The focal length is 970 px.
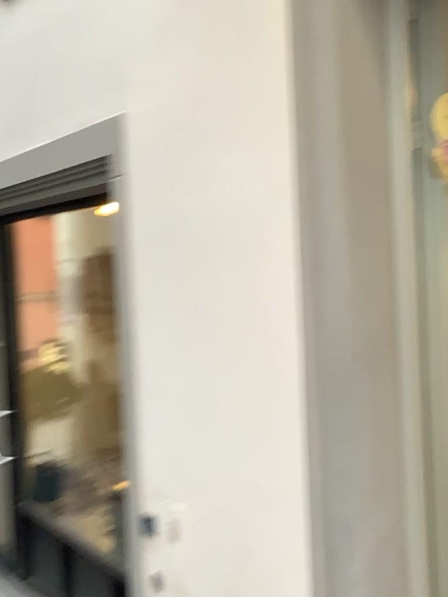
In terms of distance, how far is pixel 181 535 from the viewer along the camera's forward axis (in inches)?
136

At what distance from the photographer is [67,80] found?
421cm

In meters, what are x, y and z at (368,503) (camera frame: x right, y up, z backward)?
(0.39, -0.55, -2.60)

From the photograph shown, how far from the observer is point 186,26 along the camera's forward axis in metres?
3.16

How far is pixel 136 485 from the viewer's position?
3.82 metres

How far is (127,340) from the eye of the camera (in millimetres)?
3729

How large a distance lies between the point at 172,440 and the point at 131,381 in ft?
1.18

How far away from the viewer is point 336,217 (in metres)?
2.53

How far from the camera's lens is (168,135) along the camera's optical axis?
333cm

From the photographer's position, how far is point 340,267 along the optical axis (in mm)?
2541

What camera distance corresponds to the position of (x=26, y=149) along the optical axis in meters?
4.63

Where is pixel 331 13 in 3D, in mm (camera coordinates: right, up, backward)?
(282, 749, -2525)

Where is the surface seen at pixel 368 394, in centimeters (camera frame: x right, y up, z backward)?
(39, -26, -258)
